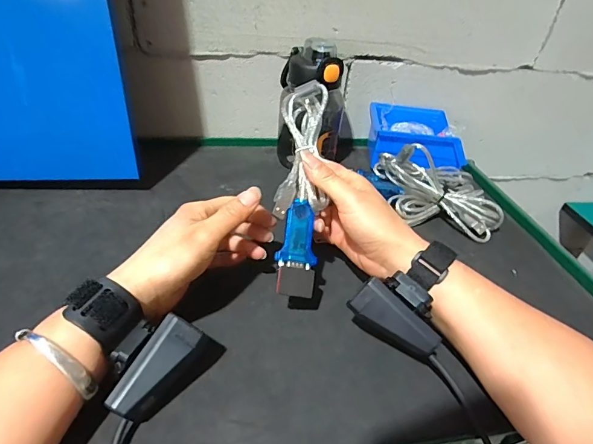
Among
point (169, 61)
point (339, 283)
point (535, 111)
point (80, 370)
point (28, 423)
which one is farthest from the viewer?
point (535, 111)

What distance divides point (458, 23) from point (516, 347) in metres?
0.502

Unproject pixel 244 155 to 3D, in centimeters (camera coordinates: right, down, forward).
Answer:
(-7.9, -10.3, 59.9)

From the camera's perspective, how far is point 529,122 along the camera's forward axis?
28.08 inches

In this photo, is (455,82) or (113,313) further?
(455,82)

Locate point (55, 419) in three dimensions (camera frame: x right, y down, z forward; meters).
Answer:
(-0.140, 0.114, 0.227)

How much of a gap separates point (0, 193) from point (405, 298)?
0.479 meters

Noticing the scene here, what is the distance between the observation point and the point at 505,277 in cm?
43.1

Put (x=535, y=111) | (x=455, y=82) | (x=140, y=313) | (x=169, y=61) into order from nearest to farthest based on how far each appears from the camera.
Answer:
(x=140, y=313), (x=169, y=61), (x=455, y=82), (x=535, y=111)

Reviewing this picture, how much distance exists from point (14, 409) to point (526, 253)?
1.624 ft

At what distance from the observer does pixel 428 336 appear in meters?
0.293

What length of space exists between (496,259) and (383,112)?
28.5 cm

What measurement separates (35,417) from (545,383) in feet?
1.050

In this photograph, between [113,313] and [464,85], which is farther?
[464,85]

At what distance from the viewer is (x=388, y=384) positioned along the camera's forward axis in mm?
311

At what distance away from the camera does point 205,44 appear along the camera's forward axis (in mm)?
532

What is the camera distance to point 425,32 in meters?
0.580

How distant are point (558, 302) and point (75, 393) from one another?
440 millimetres

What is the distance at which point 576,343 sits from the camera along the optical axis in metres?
0.278

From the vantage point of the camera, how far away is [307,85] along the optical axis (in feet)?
1.308

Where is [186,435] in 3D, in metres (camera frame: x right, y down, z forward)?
(-0.074, 0.144, 0.264)

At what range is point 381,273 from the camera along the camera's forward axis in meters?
0.344

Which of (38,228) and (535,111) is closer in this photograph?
(38,228)
